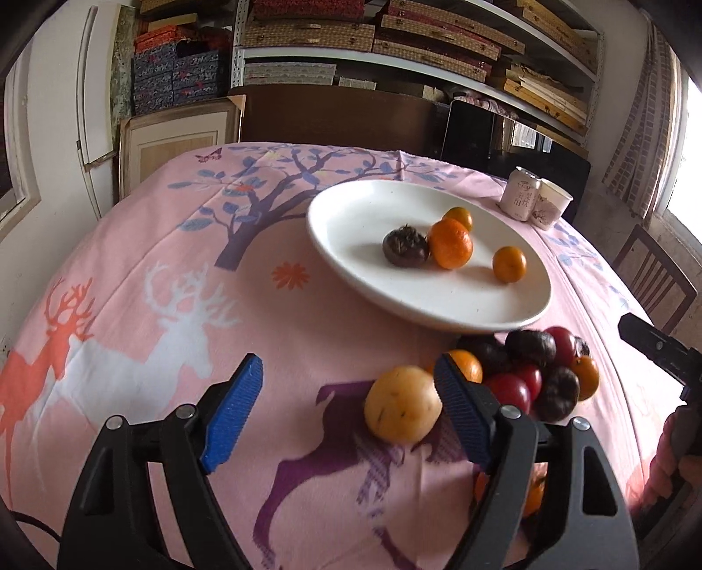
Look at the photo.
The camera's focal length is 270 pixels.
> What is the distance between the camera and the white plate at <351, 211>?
293 millimetres
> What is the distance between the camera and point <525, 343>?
149 millimetres
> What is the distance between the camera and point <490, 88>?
856 millimetres
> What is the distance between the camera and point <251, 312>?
190 millimetres
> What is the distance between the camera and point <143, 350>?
145 millimetres
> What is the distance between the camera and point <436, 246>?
228 millimetres
